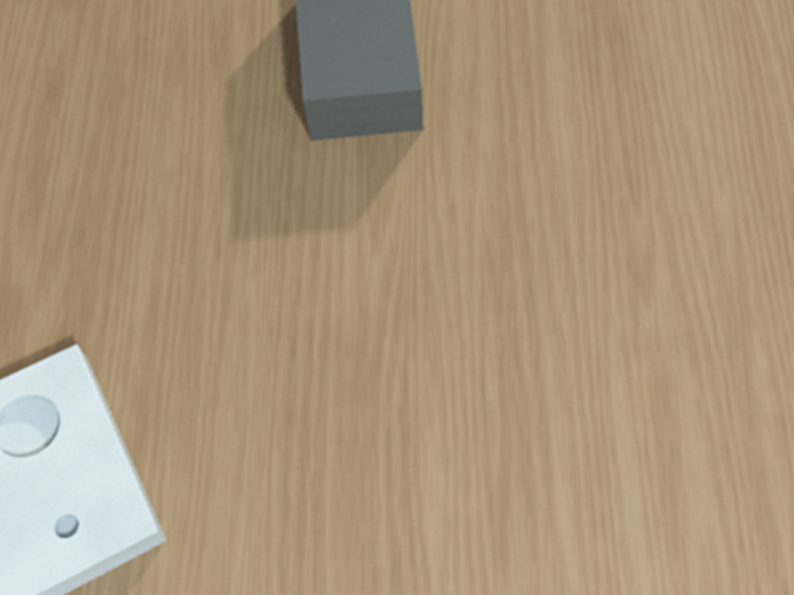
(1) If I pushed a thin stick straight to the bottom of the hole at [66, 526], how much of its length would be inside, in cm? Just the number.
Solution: 0.6
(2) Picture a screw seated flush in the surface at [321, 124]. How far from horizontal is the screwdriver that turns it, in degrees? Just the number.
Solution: 0
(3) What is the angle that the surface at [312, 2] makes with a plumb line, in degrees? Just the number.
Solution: 90
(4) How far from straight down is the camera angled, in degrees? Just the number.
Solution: 25
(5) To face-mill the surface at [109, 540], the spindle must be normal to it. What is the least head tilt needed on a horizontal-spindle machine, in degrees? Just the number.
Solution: 90
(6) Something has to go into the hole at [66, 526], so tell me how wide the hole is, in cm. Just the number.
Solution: 0.9
